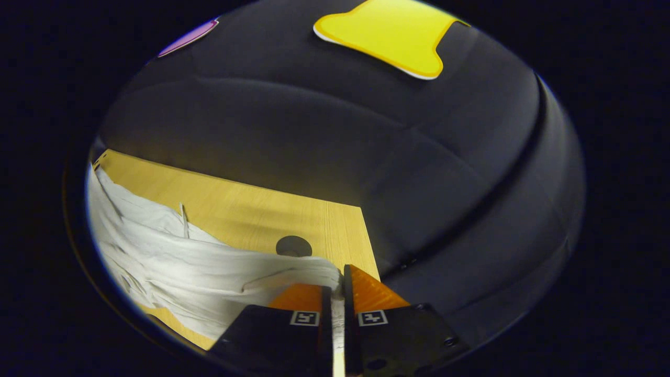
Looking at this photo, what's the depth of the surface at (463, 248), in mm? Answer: 297 millimetres.
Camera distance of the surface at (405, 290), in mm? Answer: 369 millimetres.
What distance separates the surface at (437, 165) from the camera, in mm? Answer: 259 millimetres.
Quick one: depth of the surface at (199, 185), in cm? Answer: 24.8 centimetres.
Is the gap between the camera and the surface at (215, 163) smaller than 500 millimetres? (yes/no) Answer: Yes.
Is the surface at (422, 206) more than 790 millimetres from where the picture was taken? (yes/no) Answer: No.
